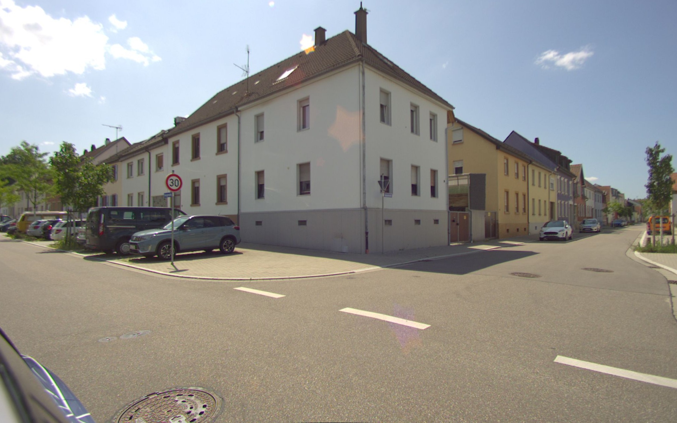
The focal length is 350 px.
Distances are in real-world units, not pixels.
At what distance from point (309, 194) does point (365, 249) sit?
162 inches

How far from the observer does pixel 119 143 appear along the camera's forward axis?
152 ft

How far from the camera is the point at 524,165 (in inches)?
1280

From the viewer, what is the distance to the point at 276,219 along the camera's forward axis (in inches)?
700

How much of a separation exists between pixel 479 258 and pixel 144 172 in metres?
27.8

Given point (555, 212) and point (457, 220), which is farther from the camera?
point (555, 212)

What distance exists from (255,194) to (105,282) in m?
11.0

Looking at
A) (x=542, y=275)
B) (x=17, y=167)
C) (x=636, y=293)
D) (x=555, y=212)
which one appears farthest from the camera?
(x=555, y=212)

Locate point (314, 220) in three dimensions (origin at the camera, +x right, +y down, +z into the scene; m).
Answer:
(-0.86, 0.45, 15.94)

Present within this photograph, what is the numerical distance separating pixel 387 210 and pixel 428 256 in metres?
2.60

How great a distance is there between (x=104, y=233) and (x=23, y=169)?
20.0 m

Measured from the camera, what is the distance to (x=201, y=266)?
36.8ft

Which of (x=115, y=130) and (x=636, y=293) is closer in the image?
(x=636, y=293)

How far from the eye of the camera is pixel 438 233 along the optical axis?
19.1 m

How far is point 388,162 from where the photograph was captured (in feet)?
52.9

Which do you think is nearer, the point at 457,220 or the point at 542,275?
the point at 542,275

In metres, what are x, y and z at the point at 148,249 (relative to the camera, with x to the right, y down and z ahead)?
(-6.46, 1.34, 12.28)

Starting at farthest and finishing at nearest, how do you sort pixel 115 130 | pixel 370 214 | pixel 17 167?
1. pixel 115 130
2. pixel 17 167
3. pixel 370 214

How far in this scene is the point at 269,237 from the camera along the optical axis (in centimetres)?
1819

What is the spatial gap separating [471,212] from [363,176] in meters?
11.1

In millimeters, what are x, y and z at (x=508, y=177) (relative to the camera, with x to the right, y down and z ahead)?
(14362, -2598, 28761)

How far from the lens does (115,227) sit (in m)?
14.1

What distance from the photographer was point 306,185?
1805cm
